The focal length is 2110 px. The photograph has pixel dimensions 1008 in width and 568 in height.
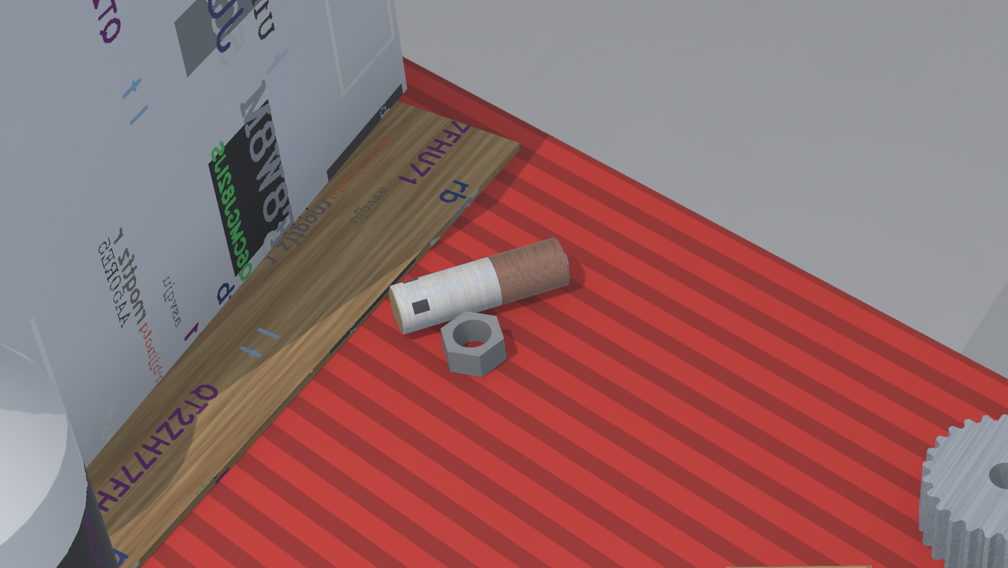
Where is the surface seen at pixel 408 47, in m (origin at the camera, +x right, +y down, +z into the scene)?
(-0.088, -0.218, 1.944)

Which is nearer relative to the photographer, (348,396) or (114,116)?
(114,116)

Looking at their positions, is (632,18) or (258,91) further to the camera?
(632,18)

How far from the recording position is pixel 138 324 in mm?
569

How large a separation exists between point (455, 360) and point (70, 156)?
123mm

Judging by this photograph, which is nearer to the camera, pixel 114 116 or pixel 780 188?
pixel 114 116

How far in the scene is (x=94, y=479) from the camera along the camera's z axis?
56.4 centimetres

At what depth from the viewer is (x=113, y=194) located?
21.34 inches

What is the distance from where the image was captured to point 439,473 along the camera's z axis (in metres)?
0.559

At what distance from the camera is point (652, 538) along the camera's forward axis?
0.537 meters

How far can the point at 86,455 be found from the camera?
1.851 feet

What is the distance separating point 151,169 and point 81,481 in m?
0.153

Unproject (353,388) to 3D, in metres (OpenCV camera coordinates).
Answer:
(-0.042, 0.029, 0.584)

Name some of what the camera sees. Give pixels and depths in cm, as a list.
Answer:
- nut (472, 332): 59.1 cm

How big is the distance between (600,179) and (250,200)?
10.8cm

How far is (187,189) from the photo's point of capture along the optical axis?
0.573 meters

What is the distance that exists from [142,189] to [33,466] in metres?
0.166

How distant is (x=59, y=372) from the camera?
21.35 inches
